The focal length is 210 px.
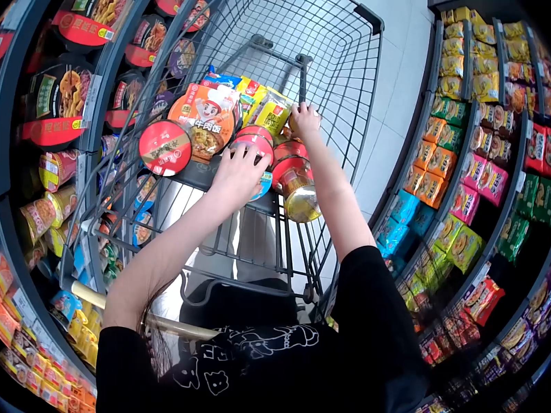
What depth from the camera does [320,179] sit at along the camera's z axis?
14.39 inches

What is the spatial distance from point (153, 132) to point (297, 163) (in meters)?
0.335

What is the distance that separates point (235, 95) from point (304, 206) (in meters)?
0.342

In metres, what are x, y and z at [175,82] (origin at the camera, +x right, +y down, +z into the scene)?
(-0.472, -0.603, 0.805)

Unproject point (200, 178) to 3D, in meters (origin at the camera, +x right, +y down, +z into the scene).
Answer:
(-0.169, -0.064, 0.455)

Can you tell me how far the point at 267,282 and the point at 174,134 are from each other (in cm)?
41.3

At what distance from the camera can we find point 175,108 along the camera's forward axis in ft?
1.326

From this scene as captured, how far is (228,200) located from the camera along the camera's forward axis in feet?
0.954

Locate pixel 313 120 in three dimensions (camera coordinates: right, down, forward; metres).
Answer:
(0.102, -0.223, 0.514)

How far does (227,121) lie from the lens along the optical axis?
17.53 inches

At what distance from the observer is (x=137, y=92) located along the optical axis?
50.4cm

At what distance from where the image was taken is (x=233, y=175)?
12.28 inches

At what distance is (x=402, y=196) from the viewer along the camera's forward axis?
3.790ft

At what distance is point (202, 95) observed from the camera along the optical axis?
401 mm

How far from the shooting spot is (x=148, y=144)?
34.7 centimetres
